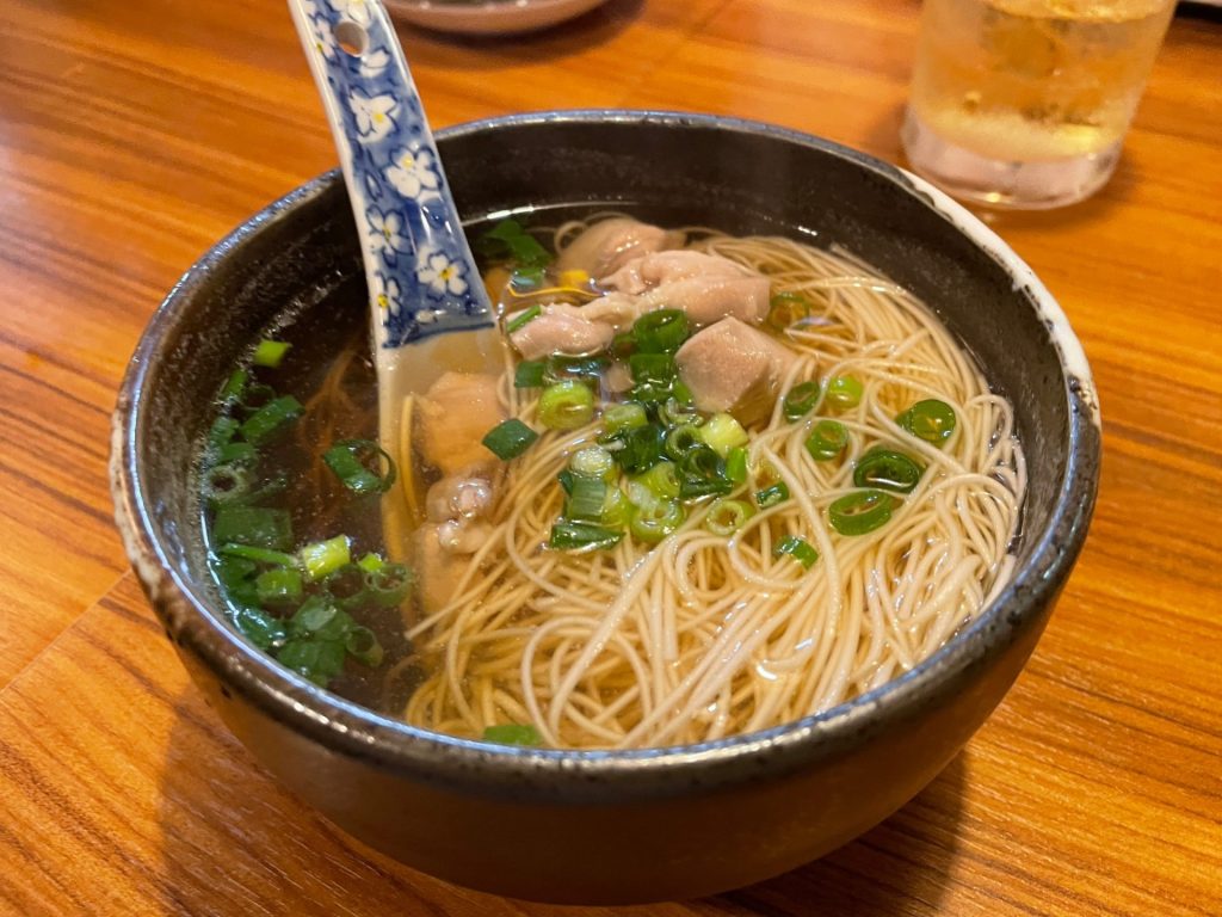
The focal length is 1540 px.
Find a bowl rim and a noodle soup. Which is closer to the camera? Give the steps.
Bowl rim: pixel (647, 762), depth ≈ 21.3 cm
Noodle soup: pixel (630, 498), depth ≈ 30.5 cm
Depths: 21.3 < 30.5
Closer: bowl rim
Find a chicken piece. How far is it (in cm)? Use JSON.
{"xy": [670, 270], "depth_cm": 34.5}
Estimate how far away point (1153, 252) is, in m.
0.394
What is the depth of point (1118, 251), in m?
0.395
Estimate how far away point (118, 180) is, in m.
0.439
